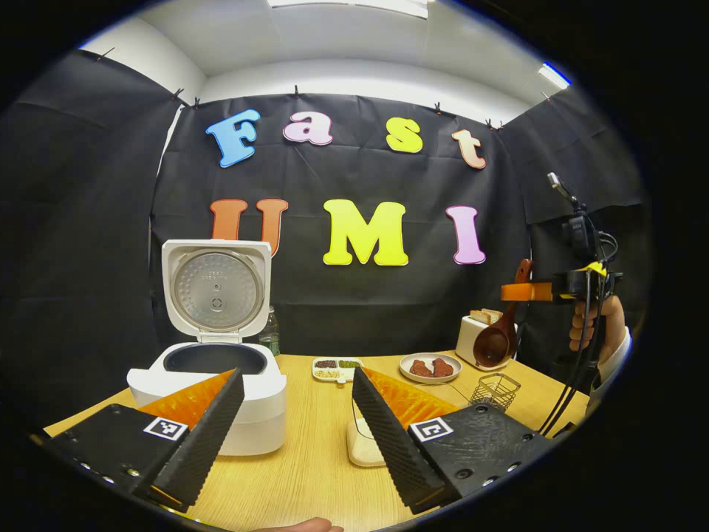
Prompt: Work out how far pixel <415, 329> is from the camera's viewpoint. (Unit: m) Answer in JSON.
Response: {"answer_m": 0.885}

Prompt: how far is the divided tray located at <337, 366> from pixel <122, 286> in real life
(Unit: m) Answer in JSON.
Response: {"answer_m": 0.800}

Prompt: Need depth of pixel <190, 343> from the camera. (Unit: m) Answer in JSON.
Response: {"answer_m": 0.379}

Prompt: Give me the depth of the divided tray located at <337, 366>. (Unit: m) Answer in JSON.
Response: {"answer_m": 0.619}

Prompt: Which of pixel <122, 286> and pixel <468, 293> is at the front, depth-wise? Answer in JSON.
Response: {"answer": "pixel <122, 286>"}

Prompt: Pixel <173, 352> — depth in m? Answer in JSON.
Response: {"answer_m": 0.309}

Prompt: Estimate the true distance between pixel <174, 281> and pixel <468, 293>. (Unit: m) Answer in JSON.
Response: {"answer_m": 1.011}

